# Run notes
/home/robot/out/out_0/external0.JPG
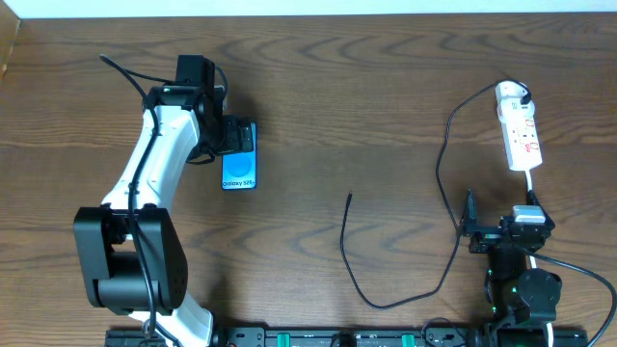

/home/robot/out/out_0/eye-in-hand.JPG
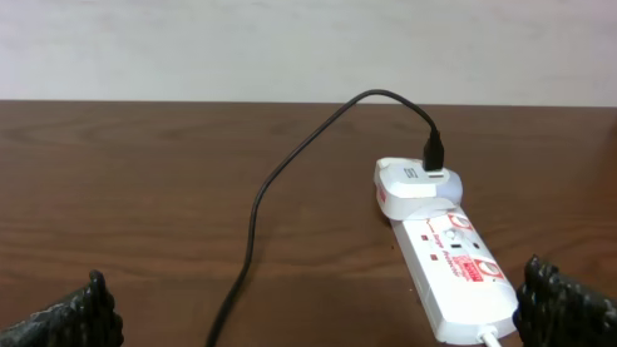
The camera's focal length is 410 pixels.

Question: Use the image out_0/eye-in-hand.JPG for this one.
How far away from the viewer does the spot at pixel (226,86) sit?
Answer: 59.7 cm

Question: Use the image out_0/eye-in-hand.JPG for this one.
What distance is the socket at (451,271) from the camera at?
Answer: 29.7 cm

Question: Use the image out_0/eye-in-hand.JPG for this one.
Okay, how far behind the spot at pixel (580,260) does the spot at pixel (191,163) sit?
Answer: 10.9 cm

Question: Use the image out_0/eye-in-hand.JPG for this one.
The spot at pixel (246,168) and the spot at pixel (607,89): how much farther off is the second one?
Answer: 18.2 cm

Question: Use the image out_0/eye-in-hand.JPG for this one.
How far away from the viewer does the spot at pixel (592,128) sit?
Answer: 58.1 cm

